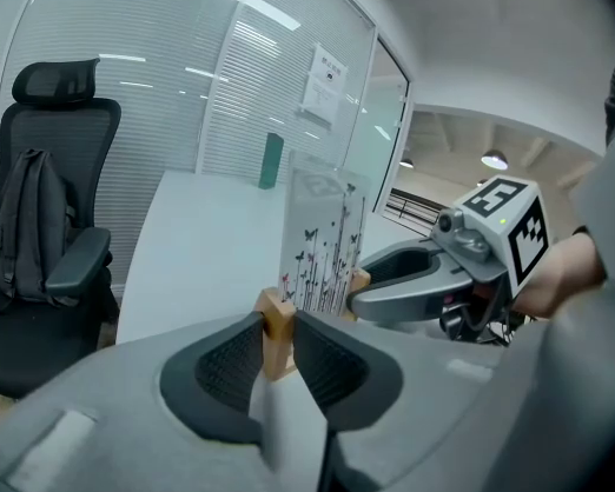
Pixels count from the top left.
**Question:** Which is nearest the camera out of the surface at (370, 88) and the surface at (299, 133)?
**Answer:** The surface at (299, 133) sits closer.

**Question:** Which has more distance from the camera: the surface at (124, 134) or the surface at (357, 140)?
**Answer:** The surface at (357, 140) is the farther one.

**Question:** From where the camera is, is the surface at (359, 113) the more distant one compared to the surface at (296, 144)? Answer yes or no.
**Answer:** Yes

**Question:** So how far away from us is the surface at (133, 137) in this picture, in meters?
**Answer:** About 0.453 m.

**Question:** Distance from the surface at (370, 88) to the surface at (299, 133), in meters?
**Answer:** About 0.920 m.

